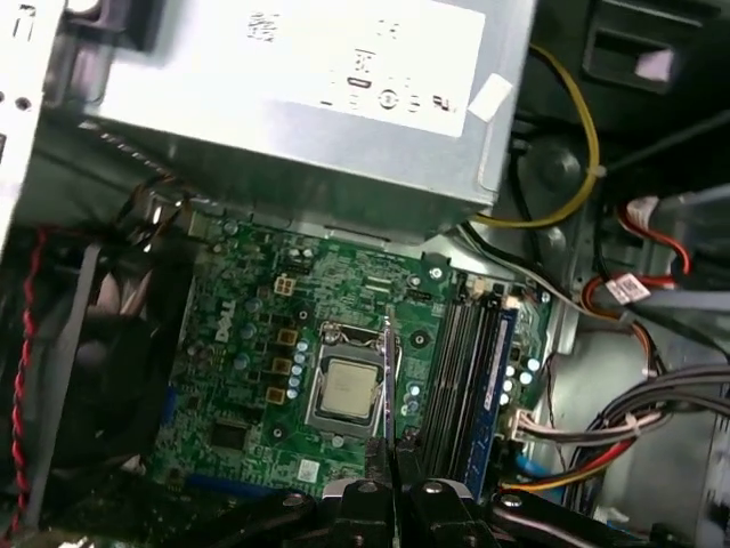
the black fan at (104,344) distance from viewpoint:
6.4 in.
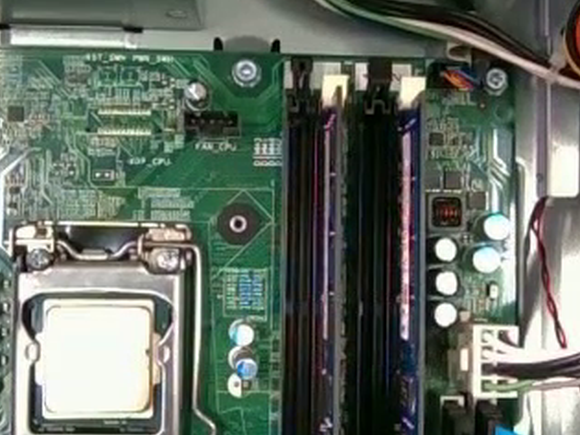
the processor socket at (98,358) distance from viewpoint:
7.8 in.
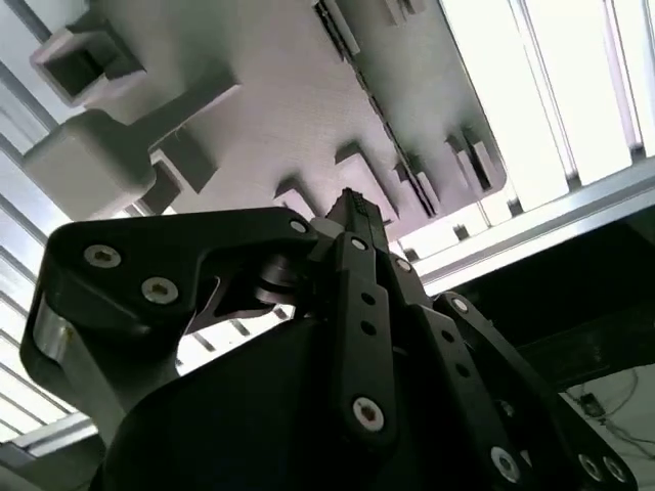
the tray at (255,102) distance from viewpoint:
9.6 in.
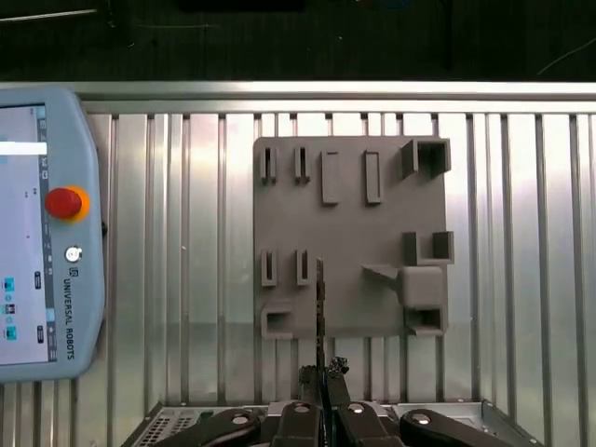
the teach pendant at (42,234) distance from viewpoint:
14.4 in.
